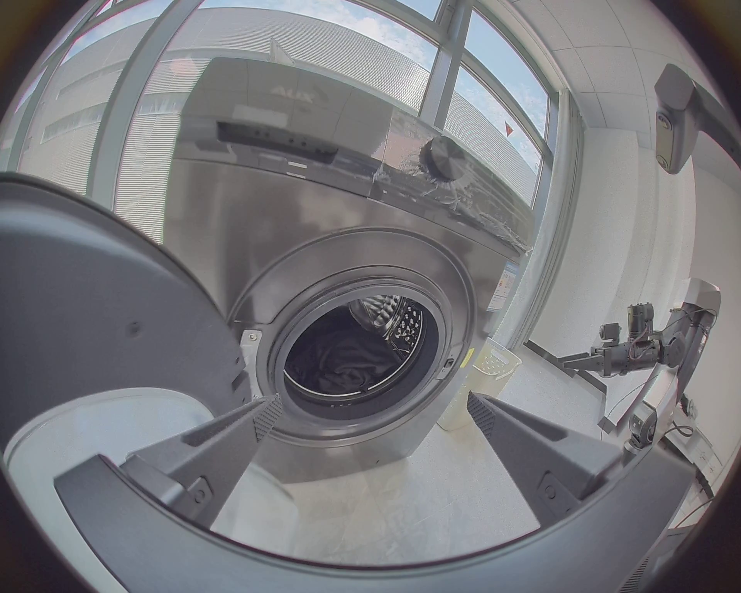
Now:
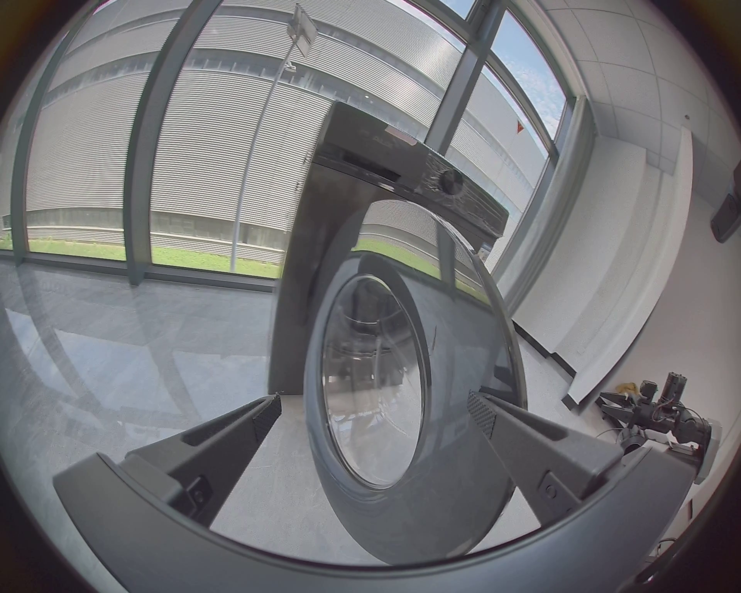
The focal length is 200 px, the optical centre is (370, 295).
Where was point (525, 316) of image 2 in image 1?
[543, 334]
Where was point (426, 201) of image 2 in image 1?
[403, 198]
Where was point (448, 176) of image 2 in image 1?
[436, 148]
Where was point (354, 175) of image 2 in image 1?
[246, 163]
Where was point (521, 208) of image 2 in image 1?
hidden
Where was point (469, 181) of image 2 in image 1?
[474, 161]
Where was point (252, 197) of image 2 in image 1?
hidden
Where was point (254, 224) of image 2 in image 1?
hidden
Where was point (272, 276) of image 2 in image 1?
hidden
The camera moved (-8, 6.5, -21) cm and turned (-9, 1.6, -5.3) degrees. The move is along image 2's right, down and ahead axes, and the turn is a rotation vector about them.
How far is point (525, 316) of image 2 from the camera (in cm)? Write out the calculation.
Match in image 1: (543, 334)
Lens distortion: too large to triangulate
Estimated depth ≈ 213.1 cm
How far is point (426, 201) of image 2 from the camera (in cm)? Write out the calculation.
Match in image 1: (403, 198)
Lens distortion: too large to triangulate
Estimated depth ≈ 40.9 cm
